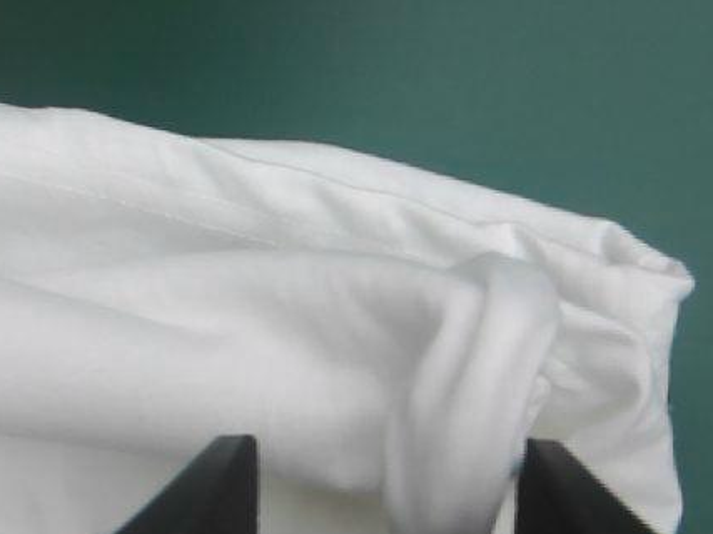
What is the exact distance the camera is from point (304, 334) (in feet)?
0.527

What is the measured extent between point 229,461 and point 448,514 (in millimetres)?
41

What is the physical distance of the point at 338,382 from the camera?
16.0 cm

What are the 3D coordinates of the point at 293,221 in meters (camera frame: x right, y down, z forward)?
(-0.014, -0.010, 0.178)

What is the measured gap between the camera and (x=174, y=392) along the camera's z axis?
0.162m

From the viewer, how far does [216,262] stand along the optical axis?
0.166 meters

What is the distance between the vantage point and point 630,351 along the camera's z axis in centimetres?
16.0

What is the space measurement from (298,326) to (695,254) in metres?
0.088

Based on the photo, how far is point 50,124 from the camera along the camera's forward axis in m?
0.183

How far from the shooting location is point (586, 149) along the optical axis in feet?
0.595

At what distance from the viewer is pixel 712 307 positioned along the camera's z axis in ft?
0.585

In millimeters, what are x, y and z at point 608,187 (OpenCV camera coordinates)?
(55, -17, 181)

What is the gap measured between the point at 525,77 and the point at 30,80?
11.5cm

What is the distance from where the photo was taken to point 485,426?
0.426ft

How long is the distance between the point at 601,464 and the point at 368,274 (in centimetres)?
6.0

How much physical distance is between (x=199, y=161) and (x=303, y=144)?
0.074ft

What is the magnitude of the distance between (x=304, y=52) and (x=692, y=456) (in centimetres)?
12.5

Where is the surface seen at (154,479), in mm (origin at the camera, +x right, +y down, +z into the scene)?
(-44, 47, 181)
